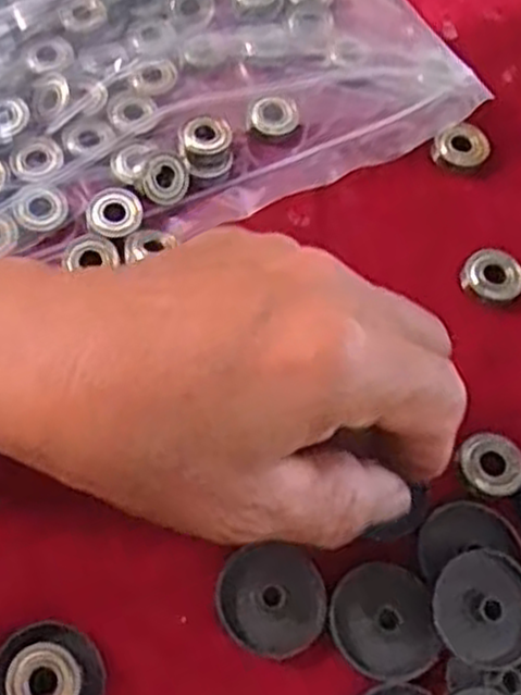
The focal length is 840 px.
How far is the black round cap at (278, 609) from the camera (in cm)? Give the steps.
Endpoints: (272, 542), (272, 660)
Real span ≈ 3.7 cm
Span in pixels = 660 - 542 = 118 px
Distance from the camera = focal length × real span / span in pixels = 840 × 3.7 / 118 = 26.3 cm
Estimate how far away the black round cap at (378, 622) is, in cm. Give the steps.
Endpoints: (385, 562), (385, 683)
Real span ≈ 3.7 cm
Span in pixels = 683 - 562 = 121 px
Distance from the camera = focal length × real span / span in pixels = 840 × 3.7 / 121 = 25.7 cm
